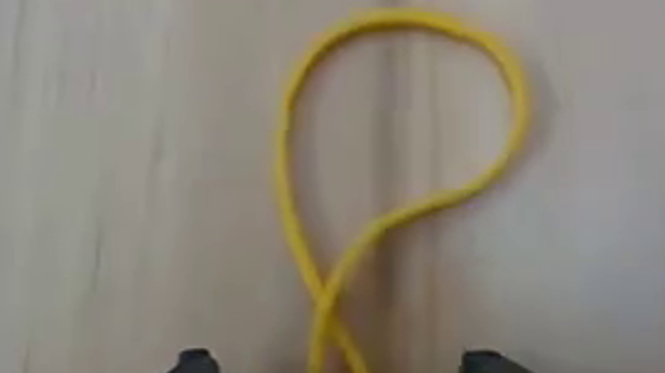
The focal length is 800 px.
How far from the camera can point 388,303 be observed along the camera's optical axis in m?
0.11

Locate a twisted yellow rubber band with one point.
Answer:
(401, 141)

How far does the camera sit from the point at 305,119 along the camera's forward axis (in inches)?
4.67

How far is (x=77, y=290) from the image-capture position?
11.7 cm

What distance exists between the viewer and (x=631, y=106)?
4.53 inches

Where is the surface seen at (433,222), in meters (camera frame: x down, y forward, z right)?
(0.005, 0.114, 0.014)

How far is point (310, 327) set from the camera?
0.11m

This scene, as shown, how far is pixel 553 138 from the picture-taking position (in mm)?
115

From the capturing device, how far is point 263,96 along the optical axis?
120mm

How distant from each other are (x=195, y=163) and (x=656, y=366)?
0.232 feet

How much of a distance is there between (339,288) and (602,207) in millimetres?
38

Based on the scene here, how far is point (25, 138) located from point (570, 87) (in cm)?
8.2

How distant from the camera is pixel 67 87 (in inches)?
4.83

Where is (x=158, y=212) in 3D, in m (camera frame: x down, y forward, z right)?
(0.004, 0.118, -0.026)

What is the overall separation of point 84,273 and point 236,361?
0.03m
